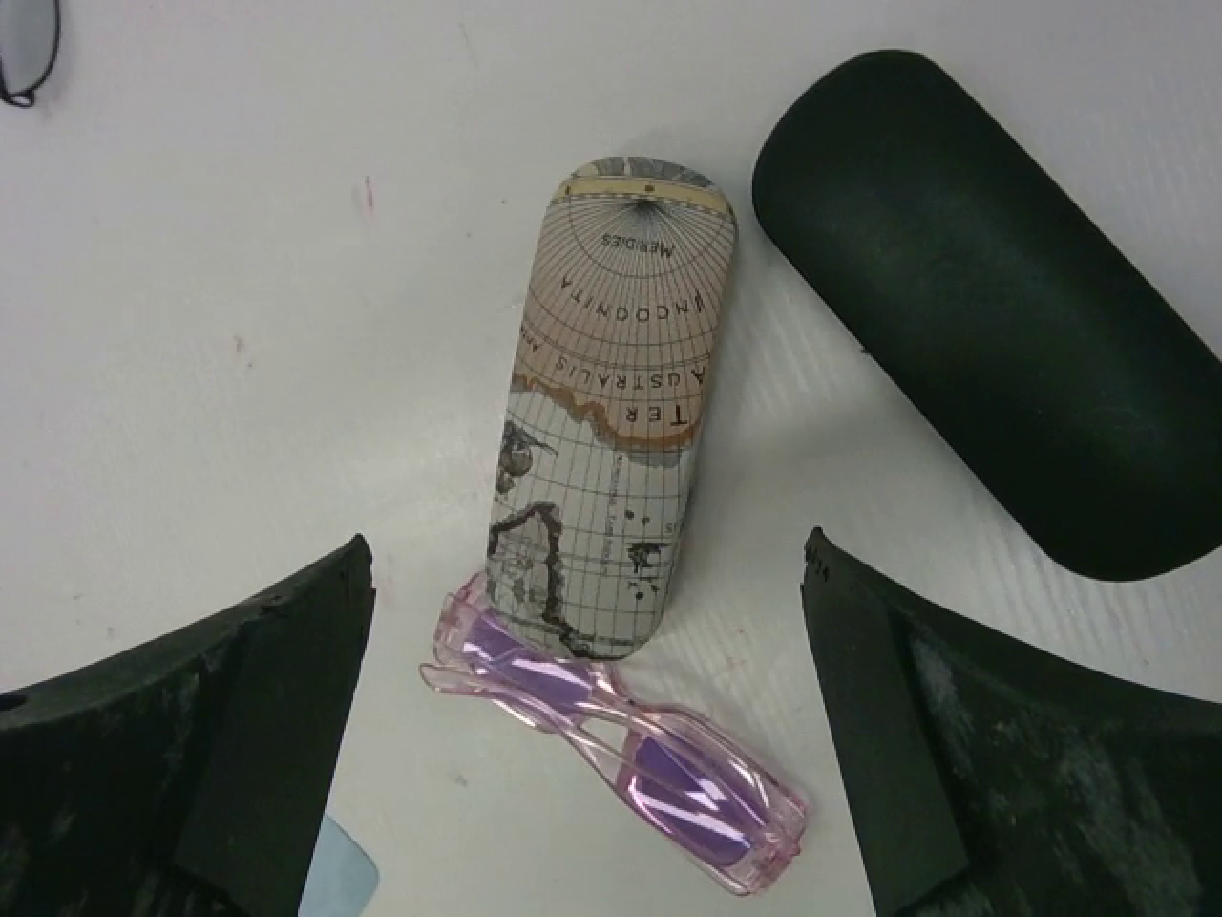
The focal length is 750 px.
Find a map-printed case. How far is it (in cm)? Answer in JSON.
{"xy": [634, 253], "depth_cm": 21.5}
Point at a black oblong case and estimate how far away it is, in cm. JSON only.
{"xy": [1051, 363], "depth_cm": 18.4}
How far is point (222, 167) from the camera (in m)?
0.295
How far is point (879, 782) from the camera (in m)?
0.107
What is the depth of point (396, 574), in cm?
29.4
